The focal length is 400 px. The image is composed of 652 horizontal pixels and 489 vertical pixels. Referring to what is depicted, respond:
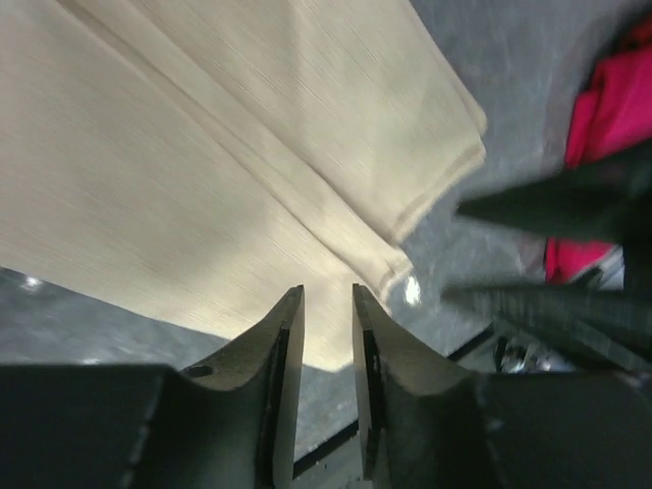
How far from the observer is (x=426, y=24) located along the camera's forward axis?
187mm

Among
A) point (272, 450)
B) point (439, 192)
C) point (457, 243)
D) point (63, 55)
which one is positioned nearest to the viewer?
point (272, 450)

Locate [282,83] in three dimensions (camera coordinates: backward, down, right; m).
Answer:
(-0.160, -0.066, -0.020)

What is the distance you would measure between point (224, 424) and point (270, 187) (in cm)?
14.0

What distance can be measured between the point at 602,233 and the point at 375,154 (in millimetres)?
108

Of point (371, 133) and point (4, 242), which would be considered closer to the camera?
point (4, 242)

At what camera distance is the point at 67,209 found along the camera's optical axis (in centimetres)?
13.7

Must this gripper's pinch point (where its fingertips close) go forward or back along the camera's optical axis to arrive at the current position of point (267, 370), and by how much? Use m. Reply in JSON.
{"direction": "back", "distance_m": 0.072}

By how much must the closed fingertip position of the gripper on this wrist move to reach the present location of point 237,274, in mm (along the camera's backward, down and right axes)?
(-30, -6, -40)

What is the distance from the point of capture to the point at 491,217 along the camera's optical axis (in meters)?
0.17

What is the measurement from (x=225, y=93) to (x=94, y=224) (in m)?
0.07

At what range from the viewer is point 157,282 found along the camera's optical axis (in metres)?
0.17

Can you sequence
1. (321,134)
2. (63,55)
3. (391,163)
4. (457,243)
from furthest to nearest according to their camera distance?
1. (457,243)
2. (391,163)
3. (321,134)
4. (63,55)

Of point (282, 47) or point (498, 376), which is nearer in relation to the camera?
point (498, 376)

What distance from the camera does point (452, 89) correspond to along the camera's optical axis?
0.22m

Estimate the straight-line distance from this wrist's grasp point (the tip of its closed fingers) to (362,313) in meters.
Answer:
0.03

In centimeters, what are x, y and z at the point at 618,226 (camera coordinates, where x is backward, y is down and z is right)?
(-16.0, -0.8, 11.6)

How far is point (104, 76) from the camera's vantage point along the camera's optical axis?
126mm

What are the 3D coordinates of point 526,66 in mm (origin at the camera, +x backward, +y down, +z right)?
(-244, -111, 120)

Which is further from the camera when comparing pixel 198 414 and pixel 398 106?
pixel 398 106

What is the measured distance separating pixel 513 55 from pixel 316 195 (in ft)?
0.49

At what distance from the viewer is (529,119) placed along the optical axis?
273 millimetres

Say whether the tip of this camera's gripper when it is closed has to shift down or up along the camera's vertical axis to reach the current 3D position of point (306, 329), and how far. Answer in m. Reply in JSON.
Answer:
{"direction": "down", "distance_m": 0.027}

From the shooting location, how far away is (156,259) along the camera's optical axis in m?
0.16

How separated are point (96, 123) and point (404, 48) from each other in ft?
0.45

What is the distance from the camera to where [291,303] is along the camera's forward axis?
126 mm

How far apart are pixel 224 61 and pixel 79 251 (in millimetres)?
87
